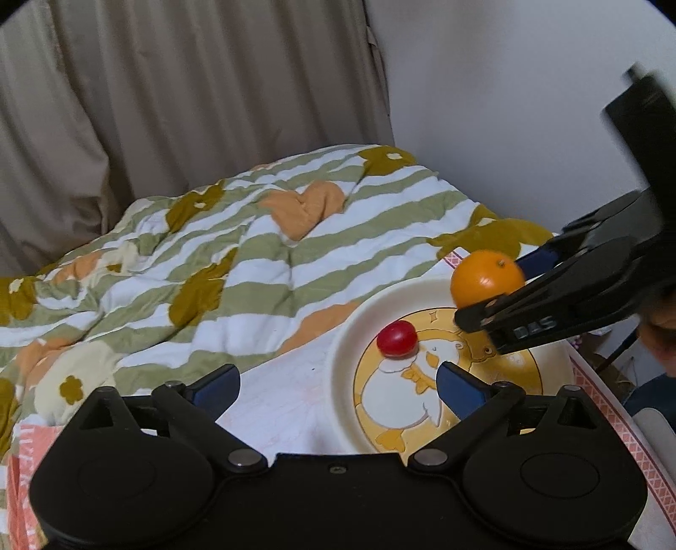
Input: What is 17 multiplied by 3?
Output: It's 51.
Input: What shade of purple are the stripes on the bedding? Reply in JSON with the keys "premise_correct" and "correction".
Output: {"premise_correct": false, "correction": "The stripes are green and white, not purple."}
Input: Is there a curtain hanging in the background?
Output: Yes, a greyish-brown one.
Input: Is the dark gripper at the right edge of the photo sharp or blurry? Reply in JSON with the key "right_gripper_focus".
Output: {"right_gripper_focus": "blurry"}
Input: Please report the distance between the lens and the small red tomato @ (396, 338).
Output: 25.7 cm
